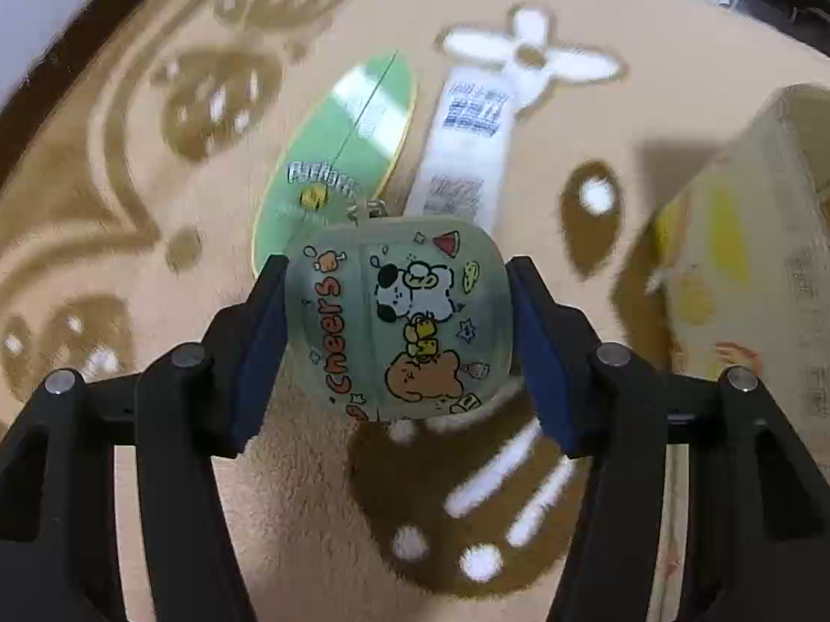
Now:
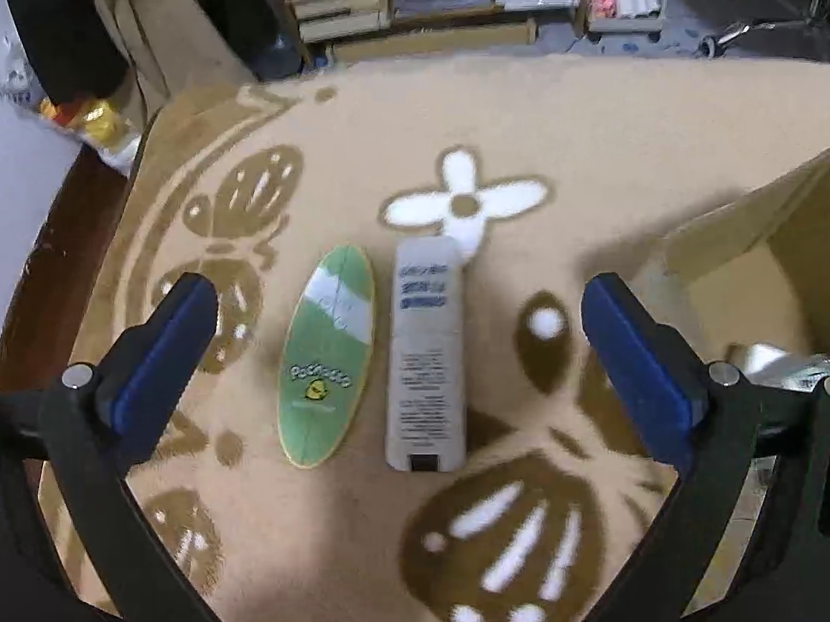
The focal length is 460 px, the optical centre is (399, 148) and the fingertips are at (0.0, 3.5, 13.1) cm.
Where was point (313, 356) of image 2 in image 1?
[323, 156]
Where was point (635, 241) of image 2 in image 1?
[702, 147]
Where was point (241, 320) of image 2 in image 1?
[246, 109]
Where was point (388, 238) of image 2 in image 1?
[442, 62]
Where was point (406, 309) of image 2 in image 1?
[448, 128]
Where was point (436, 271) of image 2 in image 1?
[493, 98]
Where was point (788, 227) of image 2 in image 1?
out of view
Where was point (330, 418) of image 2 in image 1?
[321, 231]
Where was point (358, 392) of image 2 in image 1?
[365, 207]
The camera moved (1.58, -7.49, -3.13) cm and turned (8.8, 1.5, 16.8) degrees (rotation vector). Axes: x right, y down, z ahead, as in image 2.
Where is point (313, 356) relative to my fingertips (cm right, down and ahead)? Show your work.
Same point in image 1: (323, 156)
Lens distortion: too large to triangulate
Depth by eye ≈ 25.2 cm
Right of the camera ≈ -5.1 cm
Down from the camera ≈ 12.5 cm
Offset = (right, down, depth) - fingertips = (-5.1, 12.5, 25.2) - (0.0, 3.5, 13.1) = (-5.1, 9.0, 12.1) cm
Between the fingers? no
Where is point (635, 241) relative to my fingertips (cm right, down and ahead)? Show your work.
Same point in image 1: (702, 147)
Lens distortion: too large to triangulate
Depth by eye ≈ 26.6 cm
Right of the camera ≈ 15.3 cm
Down from the camera ≈ 6.1 cm
Offset = (right, down, depth) - fingertips = (15.3, 6.1, 26.6) - (0.0, 3.5, 13.1) = (15.3, 2.6, 13.5) cm
Between the fingers? no
